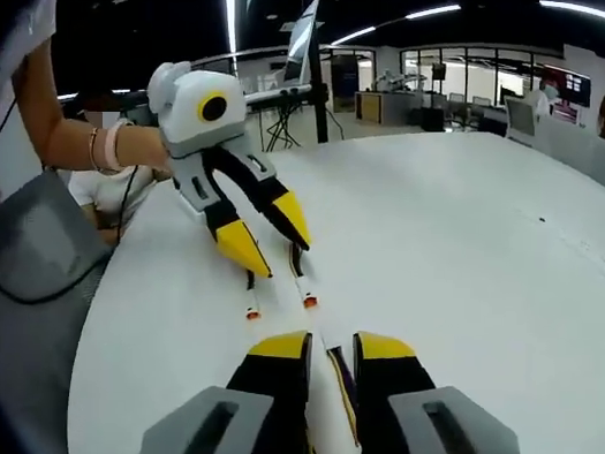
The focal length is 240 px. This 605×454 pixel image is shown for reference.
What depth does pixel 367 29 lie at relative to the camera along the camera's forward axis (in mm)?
4372

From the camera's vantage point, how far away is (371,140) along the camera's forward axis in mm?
601

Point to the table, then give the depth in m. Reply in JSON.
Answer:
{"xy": [468, 247], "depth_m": 0.208}

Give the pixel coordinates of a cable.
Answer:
(343, 376)

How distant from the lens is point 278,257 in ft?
0.774

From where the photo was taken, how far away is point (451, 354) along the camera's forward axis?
0.123 m

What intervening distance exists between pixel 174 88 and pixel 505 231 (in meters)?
0.374

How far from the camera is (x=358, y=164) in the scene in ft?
1.437

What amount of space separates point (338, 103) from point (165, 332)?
6239 mm

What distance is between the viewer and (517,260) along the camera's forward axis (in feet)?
0.571

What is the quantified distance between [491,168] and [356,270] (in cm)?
42.1

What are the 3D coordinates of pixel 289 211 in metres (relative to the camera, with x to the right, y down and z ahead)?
(-0.010, -0.013, 0.197)

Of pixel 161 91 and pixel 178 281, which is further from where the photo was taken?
pixel 178 281

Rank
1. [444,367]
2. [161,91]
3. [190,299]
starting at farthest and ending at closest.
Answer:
[190,299]
[161,91]
[444,367]

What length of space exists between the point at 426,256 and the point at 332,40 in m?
7.053

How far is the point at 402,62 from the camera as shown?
17.480 feet

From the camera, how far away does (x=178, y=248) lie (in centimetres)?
27.0

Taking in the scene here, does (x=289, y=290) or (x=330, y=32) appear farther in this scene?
(x=330, y=32)

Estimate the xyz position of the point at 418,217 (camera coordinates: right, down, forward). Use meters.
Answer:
(0.138, -0.012, 0.266)
